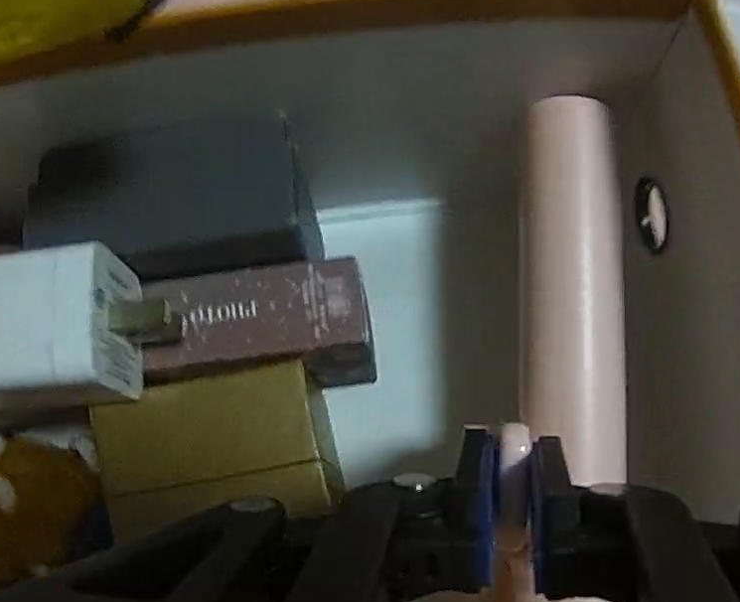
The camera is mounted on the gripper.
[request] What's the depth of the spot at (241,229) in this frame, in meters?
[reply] It's 0.180 meters away.
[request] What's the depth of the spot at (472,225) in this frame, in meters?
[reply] It's 0.252 meters away.
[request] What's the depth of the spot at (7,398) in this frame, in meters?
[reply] It's 0.170 meters away.
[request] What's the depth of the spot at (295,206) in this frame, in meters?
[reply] It's 0.183 meters away.
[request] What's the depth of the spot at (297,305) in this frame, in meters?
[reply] It's 0.191 meters away.
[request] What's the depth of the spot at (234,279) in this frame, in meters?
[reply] It's 0.192 meters away.
